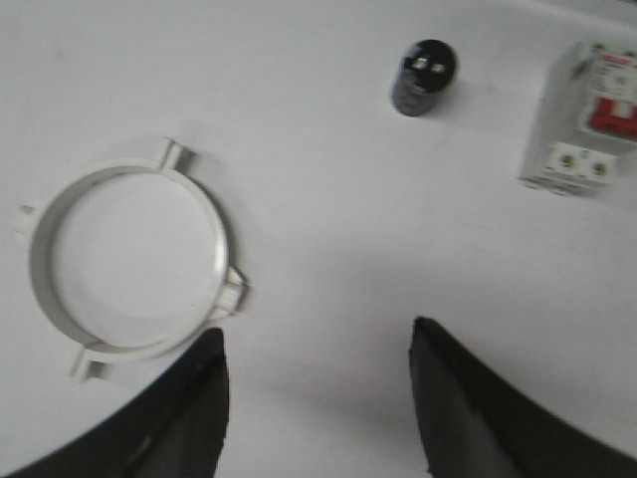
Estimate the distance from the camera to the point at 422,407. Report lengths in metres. Around 0.106 meters
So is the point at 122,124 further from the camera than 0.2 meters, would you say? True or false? True
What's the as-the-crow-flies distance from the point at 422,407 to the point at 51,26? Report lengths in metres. Around 0.336 meters
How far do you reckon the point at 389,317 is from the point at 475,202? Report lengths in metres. Around 0.090 meters
